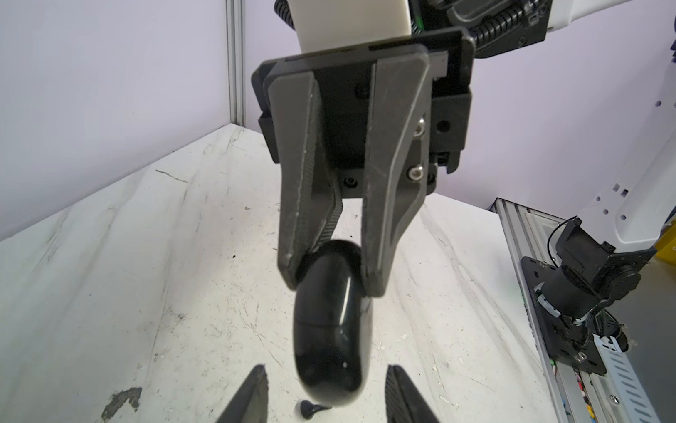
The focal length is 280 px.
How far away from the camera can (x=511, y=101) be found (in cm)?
61.8

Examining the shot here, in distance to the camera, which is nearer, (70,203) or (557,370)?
(557,370)

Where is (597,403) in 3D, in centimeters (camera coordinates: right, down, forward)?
(32.4, 22.6, 35.0)

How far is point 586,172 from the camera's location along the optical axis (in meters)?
0.647

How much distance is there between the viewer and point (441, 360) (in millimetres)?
348

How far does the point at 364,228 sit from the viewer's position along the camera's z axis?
0.285 ft

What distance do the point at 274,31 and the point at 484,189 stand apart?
63.4 cm

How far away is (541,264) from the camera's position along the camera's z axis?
53.3cm

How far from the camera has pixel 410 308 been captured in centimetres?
40.2

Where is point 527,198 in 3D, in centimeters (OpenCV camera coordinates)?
(47.0, -2.8, 71.0)

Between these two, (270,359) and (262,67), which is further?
(270,359)

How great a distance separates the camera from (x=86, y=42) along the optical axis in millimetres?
406

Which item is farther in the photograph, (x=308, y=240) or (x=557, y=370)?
(x=557, y=370)

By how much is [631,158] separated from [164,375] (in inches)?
22.62

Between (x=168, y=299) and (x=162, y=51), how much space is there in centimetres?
44.5

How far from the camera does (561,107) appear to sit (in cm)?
59.9

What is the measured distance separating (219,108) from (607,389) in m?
0.895

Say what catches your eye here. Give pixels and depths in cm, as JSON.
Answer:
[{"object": "black case", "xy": [329, 336], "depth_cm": 7.5}]
